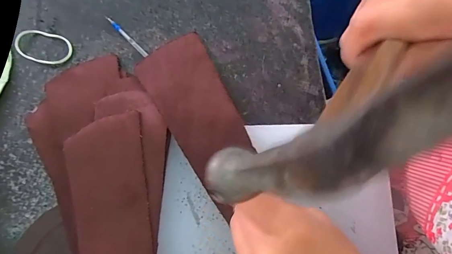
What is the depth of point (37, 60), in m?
0.30
